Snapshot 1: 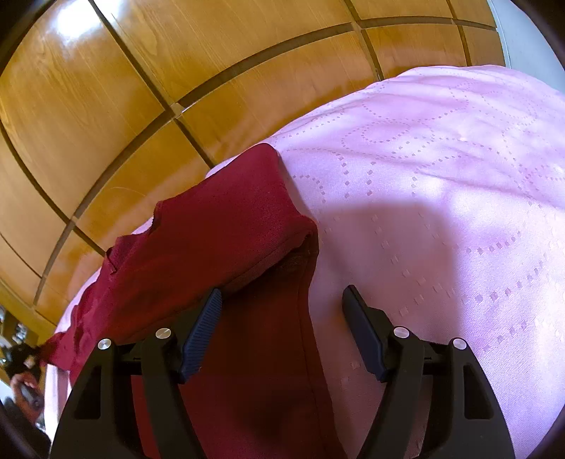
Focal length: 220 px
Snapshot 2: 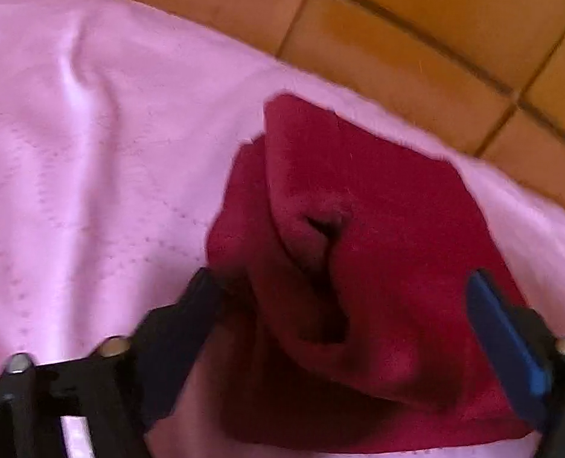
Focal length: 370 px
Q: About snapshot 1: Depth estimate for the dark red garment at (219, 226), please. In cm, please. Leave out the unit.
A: 16.8
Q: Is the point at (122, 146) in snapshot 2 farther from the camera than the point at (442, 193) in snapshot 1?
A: yes
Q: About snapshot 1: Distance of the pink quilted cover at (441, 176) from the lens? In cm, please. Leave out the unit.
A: 12.7
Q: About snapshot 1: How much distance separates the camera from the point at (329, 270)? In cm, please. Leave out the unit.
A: 12.6
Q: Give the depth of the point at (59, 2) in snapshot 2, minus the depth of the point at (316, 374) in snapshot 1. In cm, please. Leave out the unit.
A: 24.9
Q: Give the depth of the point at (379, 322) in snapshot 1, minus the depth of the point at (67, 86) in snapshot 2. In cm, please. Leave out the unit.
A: -18.4
